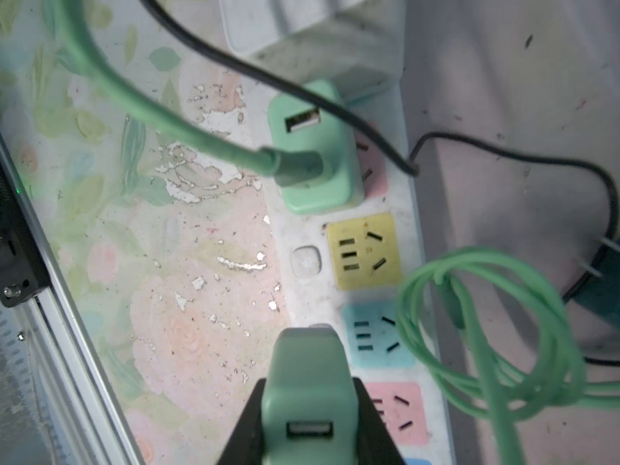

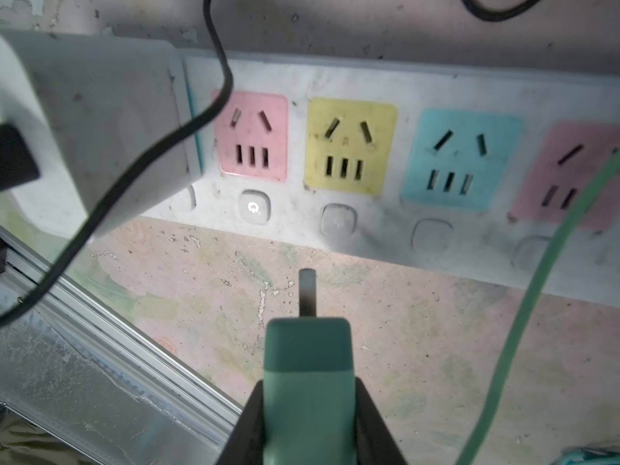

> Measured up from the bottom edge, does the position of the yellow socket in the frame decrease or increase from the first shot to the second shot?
increase
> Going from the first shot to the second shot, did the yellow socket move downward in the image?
no
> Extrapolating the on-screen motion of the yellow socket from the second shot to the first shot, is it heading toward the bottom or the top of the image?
the bottom
